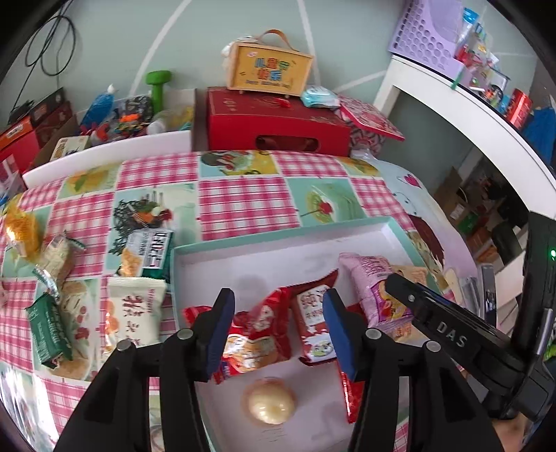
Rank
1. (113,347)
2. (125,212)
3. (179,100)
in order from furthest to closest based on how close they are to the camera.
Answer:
(179,100) > (125,212) > (113,347)

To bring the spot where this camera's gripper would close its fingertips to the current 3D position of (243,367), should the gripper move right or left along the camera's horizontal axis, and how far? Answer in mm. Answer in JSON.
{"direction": "left", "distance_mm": 23}

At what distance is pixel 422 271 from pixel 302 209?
0.180m

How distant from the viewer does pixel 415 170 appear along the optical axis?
1.029 metres

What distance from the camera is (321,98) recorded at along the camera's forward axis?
0.462m

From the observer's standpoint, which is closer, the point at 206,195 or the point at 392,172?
the point at 206,195

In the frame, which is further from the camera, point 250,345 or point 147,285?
point 147,285

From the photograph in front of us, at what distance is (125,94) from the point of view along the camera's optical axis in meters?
0.387

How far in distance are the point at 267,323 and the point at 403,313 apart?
0.425 feet

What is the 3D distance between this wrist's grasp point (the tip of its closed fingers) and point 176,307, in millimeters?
90

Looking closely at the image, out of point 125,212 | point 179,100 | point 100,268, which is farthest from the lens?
point 179,100

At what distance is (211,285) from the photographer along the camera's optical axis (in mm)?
203

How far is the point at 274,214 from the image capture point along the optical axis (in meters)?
0.277

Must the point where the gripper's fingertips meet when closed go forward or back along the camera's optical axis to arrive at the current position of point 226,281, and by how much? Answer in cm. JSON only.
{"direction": "forward", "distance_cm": 7.9}

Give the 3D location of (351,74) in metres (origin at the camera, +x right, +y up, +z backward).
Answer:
(0.254, 0.562, -0.539)

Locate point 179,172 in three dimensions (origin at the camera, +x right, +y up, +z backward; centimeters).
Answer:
(-14.0, 9.6, -27.3)

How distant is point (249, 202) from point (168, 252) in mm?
127

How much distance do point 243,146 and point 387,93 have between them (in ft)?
1.776

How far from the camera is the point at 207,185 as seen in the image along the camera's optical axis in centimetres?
27.4

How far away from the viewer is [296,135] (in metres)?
0.424

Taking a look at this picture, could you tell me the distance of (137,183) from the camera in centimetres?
24.6

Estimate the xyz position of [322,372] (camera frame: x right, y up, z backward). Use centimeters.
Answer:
(4.3, -12.5, -17.0)

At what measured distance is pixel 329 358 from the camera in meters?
0.157

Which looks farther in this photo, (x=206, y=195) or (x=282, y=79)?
(x=282, y=79)

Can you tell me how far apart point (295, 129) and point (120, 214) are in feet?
1.225

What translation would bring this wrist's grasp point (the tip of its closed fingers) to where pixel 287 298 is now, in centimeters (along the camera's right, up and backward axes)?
(0.8, -1.2, -3.3)

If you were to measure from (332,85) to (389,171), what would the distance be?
39.6cm
